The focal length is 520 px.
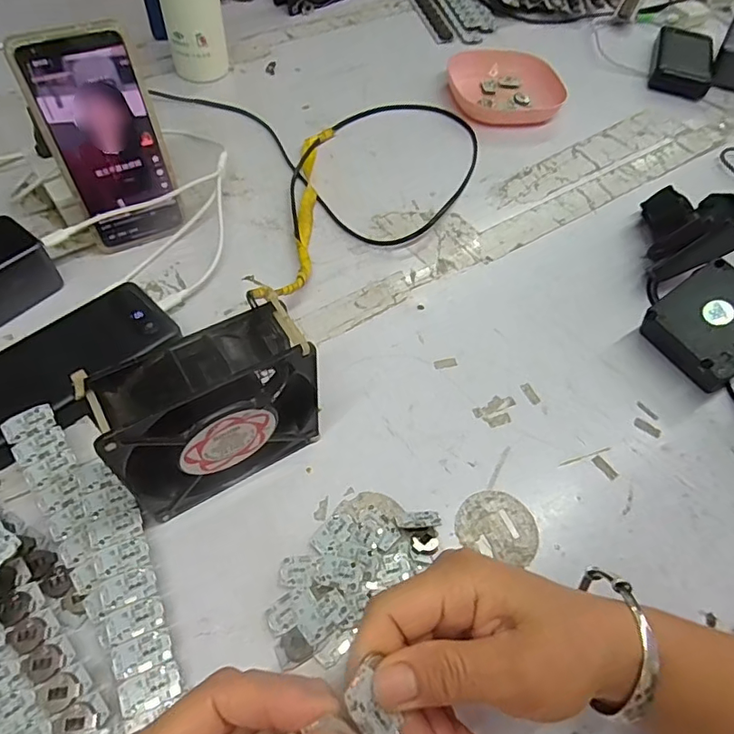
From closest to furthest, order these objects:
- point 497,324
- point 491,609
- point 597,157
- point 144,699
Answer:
point 491,609, point 144,699, point 497,324, point 597,157

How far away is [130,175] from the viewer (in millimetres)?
437

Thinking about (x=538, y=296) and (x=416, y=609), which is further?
(x=538, y=296)

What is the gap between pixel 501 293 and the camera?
0.470 m

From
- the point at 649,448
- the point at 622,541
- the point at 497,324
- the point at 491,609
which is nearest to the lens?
the point at 491,609

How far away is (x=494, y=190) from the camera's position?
21.94 inches

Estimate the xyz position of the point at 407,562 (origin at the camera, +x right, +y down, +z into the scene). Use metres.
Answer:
(0.025, 0.122, 0.324)

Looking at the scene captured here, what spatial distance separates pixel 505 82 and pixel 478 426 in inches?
20.28

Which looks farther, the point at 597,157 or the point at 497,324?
the point at 597,157

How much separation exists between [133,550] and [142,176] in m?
0.308

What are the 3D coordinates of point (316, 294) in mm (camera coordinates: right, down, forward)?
(-45, -65, 458)

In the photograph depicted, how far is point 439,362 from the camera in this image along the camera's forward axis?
16.65 inches

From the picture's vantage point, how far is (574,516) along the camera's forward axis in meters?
0.359

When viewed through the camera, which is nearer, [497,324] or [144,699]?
[144,699]

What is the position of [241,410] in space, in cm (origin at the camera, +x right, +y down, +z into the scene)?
(-7.1, 2.5, 29.4)

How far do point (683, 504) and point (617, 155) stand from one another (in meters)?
0.432

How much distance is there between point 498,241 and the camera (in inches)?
20.06

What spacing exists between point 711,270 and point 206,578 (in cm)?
43.3

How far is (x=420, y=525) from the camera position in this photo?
332 mm

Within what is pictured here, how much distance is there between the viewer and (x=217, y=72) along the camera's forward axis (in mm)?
629

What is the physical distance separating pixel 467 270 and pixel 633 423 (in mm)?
195

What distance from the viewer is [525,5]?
79.5 centimetres

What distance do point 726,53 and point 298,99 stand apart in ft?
1.910
